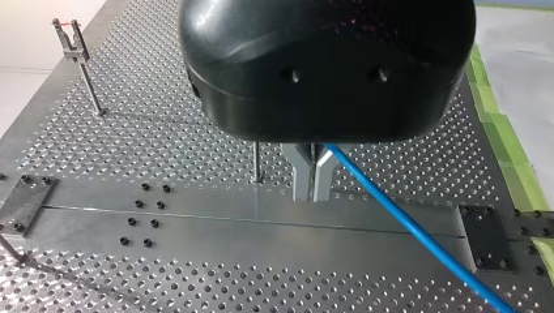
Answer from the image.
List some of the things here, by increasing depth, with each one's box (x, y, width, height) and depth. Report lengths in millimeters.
thin metal rod: [0, 233, 25, 29], 460 mm
thin metal rod: [252, 141, 9, 42], 559 mm
metal post with fork: [52, 18, 54, 98], 584 mm
thin metal rod: [78, 63, 27, 53], 672 mm

